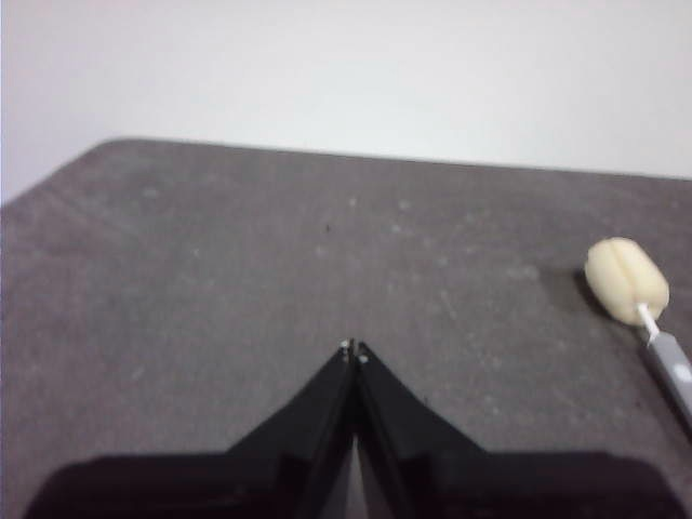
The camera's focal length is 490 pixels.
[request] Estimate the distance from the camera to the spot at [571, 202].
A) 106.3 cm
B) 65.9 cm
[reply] B)
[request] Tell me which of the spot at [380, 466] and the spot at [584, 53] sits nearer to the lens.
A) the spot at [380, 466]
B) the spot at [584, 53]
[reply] A)
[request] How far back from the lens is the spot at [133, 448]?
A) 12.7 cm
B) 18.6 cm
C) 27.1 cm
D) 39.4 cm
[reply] C)
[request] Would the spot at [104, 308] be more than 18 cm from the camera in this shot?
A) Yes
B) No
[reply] A)
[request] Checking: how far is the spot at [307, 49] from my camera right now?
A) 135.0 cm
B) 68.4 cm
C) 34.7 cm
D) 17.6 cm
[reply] B)
